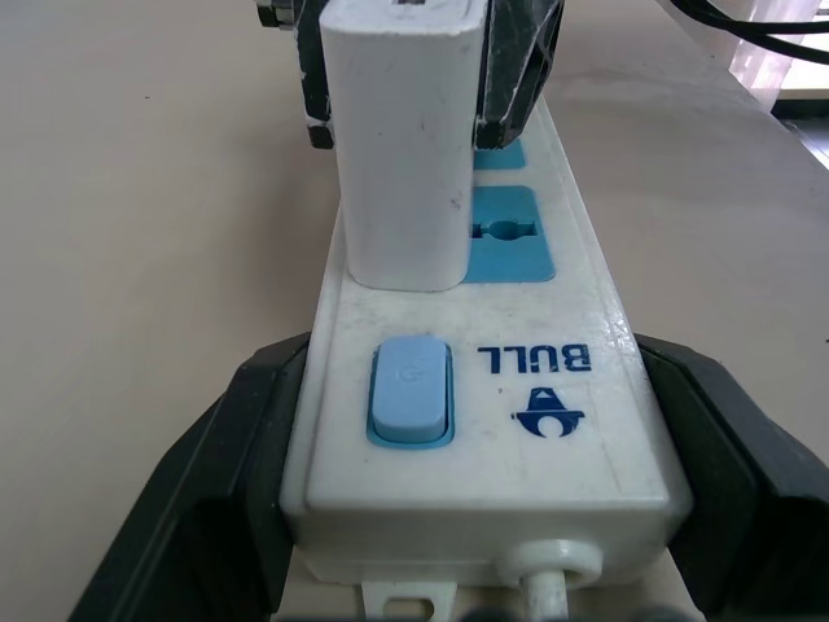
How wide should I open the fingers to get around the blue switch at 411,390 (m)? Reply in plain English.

Something like 0.012m.

